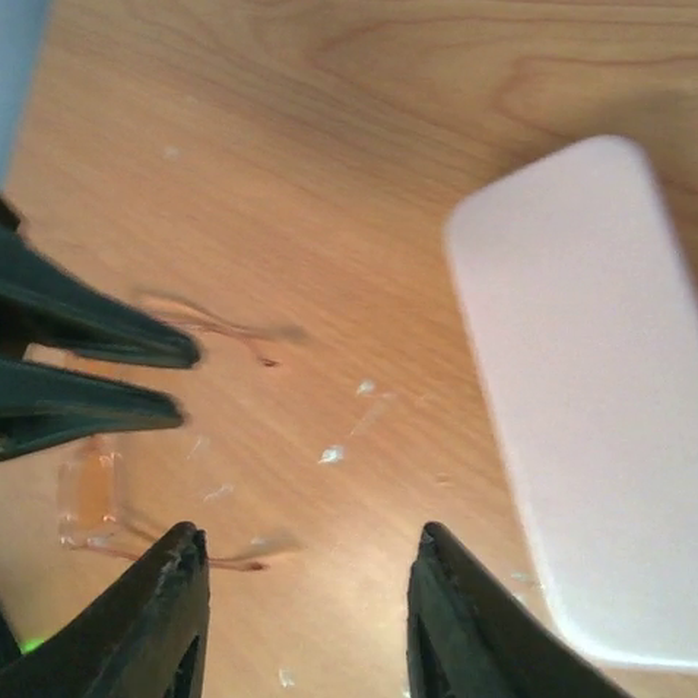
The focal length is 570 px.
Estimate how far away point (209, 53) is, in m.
0.344
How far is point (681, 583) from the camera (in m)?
0.162
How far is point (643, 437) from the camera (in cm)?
16.9
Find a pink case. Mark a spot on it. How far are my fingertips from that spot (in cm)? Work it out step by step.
Where the fingertips would meet: pixel (309, 542), depth ≈ 9.6 cm
Pink case: pixel (633, 466), depth ≈ 17.1 cm
Ahead = object depth − fingertip depth = 17.1 − 9.6 = 7.5 cm
Right of the fingertips ≈ 9.9 cm
Down from the fingertips ≈ 0.3 cm
Total distance = √(ahead² + right² + down²) = √(7.5² + 9.9² + 0.3²) = 12.4 cm
